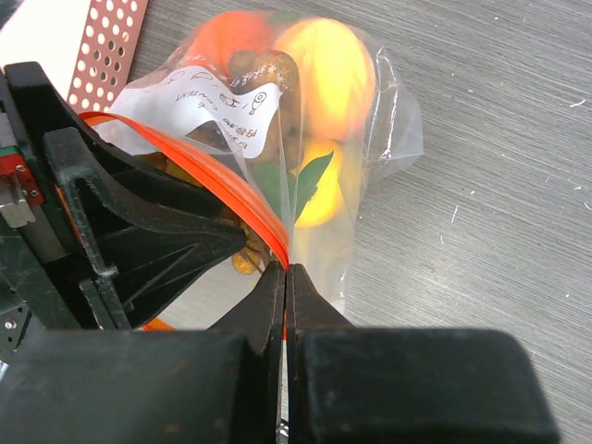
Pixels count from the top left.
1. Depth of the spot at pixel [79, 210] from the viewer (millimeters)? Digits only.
116
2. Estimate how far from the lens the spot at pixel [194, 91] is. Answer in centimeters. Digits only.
17.0
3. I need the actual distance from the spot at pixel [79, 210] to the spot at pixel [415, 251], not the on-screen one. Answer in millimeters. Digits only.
296
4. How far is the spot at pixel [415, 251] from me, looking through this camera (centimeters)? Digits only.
34.4
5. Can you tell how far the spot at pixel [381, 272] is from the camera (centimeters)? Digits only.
35.2
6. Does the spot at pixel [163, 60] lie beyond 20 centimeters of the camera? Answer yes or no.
yes
